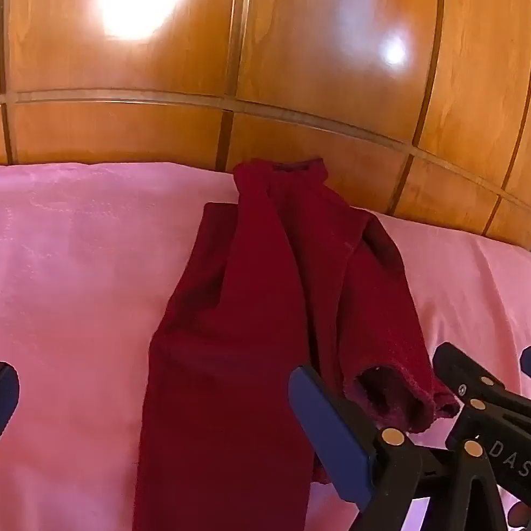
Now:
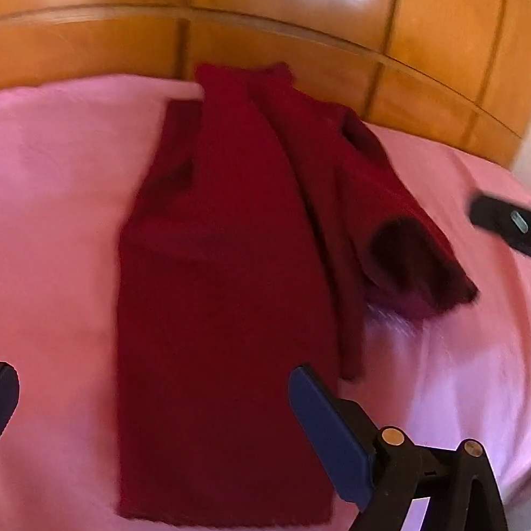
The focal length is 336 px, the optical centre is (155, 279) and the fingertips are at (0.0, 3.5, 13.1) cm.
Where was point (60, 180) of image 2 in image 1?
[107, 278]
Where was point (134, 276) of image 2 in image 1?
[160, 380]
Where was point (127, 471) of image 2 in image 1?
[137, 530]
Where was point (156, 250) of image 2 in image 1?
[181, 360]
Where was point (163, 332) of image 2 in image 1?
[181, 432]
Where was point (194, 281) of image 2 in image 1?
[211, 392]
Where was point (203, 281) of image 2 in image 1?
[218, 393]
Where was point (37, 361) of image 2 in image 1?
[78, 442]
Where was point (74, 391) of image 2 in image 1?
[106, 469]
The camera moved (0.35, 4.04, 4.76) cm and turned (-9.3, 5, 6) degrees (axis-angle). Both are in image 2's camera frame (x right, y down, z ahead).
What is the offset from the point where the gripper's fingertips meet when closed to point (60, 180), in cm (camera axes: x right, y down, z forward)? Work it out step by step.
Same point in image 1: (107, 278)
Lens distortion: too large to triangulate
Depth by eye: about 29.7 cm
Right of the camera: about -9.0 cm
Down from the camera: about -9.2 cm
Offset = (right, down, depth) - fingertips = (-9.0, -9.2, 29.7) - (0.0, 3.5, 13.1) = (-9.0, -12.7, 16.6) cm
Between the fingers? no
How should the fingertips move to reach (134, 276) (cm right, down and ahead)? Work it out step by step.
Same point in image 1: (160, 380)
Lens distortion: too large to triangulate
Depth by eye: about 21.6 cm
Right of the camera = (x - centre x) * depth / focal length = (134 - 155) * 21.6 / 336 = -1.4 cm
Down from the camera = (y - centre y) * depth / focal length = (276 - 279) * 21.6 / 336 = -0.2 cm
Offset = (right, down, depth) - fingertips = (-1.4, -0.2, 21.6) - (0.0, 3.5, 13.1) = (-1.4, -3.7, 8.5) cm
Between the fingers? no
